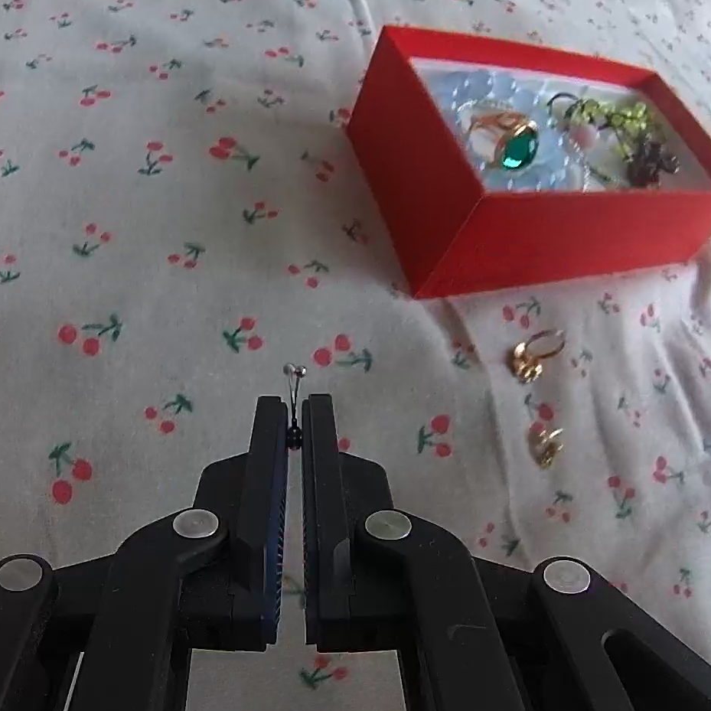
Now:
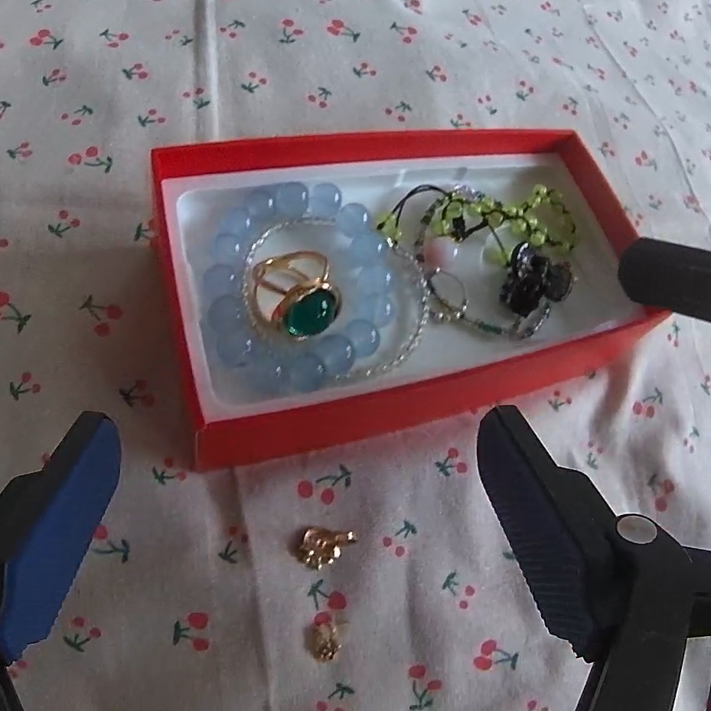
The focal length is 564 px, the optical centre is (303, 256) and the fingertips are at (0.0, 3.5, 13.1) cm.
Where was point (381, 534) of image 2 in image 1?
[569, 356]
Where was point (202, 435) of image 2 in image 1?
[476, 209]
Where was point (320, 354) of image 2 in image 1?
[535, 176]
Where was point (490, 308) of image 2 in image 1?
[624, 179]
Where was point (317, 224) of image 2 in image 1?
[498, 104]
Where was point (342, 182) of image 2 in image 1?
[509, 80]
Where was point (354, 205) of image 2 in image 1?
[525, 91]
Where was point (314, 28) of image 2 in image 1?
out of view
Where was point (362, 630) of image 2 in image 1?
[569, 441]
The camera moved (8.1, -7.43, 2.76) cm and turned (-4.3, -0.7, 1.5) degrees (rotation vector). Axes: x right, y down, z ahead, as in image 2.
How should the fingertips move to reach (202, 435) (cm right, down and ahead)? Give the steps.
Match in image 1: (476, 209)
Lens distortion: small
Without the rotation = (476, 209) rotated by (4.3, 0.7, -1.5) degrees = (483, 161)
Shift in x = 483 − 202 = 281 px
Pixels from centre = 483 − 303 = 180 px
Depth = (focal length × move right − pixels from centre × move ahead) / shift = (564 × 8.1 − 180 × 2.76) / 281 = (4568.4 − 496.8) / 281 = 4071.6 / 281 = 14.5 cm
Right of the camera ≈ -2.7 cm
Down from the camera ≈ 4.8 cm
Offset = (right, down, depth) − fingertips = (-2.7, 4.8, 14.5) − (0.0, 3.5, 13.1) = (-2.7, 1.3, 1.4) cm
Between the fingers? maybe
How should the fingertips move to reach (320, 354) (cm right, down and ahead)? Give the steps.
Match in image 1: (535, 176)
Lens distortion: significant, but it mostly cancels in the depth
Without the rotation = (535, 176) rotated by (4.3, 0.7, -1.5) degrees = (544, 125)
Shift in y = 125 − 354 = -229 px
Pixels from centre = 125 − 256 = -131 px
Depth = (focal length × move down − pixels from centre × move ahead) / shift = (564 × (-7.43) − (-131) × 2.76) / (-229) = (-4190.52 − (-361.56)) / (-229) = -3828.96 / (-229) = 16.7 cm
Right of the camera = (x − centre x) × depth / focal length = (320 − 303) × 16.7 / 564 = 0.5 cm
Down from the camera = (y − centre y) × depth / focal length = (354 − 256) × 16.7 / 564 = 2.9 cm
Offset = (right, down, depth) − fingertips = (0.5, 2.9, 16.7) − (0.0, 3.5, 13.1) = (0.5, -0.6, 3.6) cm
Between the fingers? no
